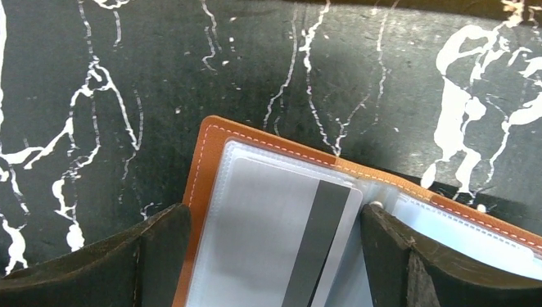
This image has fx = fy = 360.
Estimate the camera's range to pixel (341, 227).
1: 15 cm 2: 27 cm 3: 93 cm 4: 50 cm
1: 15 cm
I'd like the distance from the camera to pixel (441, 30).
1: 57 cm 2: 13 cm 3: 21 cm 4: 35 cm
2: 13 cm
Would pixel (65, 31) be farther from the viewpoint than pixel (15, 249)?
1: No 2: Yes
1: No
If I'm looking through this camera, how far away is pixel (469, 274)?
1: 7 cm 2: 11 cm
1: 7 cm
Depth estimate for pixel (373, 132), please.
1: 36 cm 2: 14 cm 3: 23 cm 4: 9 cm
2: 14 cm
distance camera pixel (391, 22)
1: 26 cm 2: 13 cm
2: 13 cm
